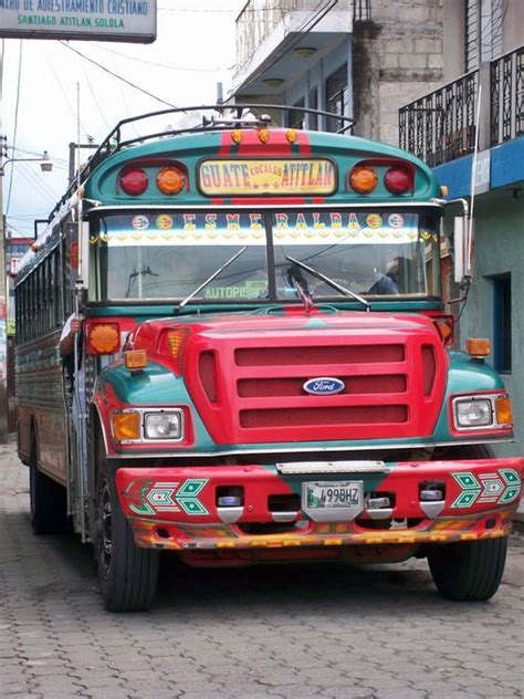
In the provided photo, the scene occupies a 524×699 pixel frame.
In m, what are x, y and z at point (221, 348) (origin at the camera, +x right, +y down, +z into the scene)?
(-0.20, 0.00, 7.85)

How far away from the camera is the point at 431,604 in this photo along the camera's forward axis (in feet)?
28.2

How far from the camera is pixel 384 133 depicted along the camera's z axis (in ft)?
85.4

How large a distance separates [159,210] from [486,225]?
1028 cm

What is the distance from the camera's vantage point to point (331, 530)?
7.86 meters

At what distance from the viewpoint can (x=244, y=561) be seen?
26.8 ft

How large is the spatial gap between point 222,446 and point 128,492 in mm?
516

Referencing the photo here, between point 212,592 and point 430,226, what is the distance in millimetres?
2546

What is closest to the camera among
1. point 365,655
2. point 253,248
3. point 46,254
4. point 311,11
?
point 365,655

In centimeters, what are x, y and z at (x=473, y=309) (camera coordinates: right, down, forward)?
(269, -51, 1994)

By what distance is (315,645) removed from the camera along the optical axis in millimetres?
7289

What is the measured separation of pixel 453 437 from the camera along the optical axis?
799 cm

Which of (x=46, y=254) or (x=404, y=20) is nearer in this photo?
(x=46, y=254)

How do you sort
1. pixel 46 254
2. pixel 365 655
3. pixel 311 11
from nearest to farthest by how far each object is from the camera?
pixel 365 655 < pixel 46 254 < pixel 311 11

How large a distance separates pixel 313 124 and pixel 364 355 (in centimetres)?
2110

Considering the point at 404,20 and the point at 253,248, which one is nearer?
the point at 253,248

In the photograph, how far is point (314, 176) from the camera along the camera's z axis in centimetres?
938

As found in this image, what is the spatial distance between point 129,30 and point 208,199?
36.1 ft

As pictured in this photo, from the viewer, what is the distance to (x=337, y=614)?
8234mm

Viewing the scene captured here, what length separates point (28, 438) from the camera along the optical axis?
14570mm

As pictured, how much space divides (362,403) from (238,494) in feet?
2.57

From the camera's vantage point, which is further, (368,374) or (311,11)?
(311,11)

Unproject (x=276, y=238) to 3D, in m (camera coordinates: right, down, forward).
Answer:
(0.09, -0.65, 9.23)
